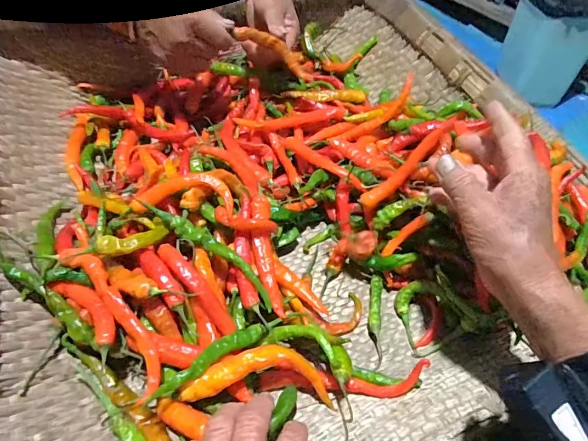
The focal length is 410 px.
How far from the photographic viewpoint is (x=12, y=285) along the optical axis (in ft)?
1.061

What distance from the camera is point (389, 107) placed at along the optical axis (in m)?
0.470

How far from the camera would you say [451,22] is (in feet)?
5.689

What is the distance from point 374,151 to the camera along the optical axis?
448 mm

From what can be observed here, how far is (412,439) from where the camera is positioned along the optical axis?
0.295m

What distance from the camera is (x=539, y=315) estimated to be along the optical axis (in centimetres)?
24.6

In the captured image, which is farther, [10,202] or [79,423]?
[10,202]

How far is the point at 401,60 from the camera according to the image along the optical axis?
596 mm

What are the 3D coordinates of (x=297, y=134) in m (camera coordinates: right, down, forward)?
(0.005, -0.104, 0.494)

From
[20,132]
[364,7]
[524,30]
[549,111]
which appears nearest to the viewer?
[20,132]

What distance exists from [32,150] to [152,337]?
0.852 ft

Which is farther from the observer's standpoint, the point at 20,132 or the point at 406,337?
the point at 20,132

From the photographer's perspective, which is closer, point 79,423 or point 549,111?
point 79,423

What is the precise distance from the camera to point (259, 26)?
54.4 centimetres

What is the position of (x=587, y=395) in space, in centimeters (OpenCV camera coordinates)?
(17.4, 10.3, 23.4)

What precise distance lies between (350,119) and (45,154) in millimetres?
344

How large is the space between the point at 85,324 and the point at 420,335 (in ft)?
0.928

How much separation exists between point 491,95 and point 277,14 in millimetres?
289

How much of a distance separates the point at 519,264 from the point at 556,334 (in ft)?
0.155

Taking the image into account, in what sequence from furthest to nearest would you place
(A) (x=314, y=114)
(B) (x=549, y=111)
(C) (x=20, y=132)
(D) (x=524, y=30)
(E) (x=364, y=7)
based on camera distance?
1. (B) (x=549, y=111)
2. (D) (x=524, y=30)
3. (E) (x=364, y=7)
4. (A) (x=314, y=114)
5. (C) (x=20, y=132)

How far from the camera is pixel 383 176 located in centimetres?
41.5

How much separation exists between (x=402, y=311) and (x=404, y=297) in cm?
1.4

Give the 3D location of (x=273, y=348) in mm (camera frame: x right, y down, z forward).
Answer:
(-15, 96, 309)
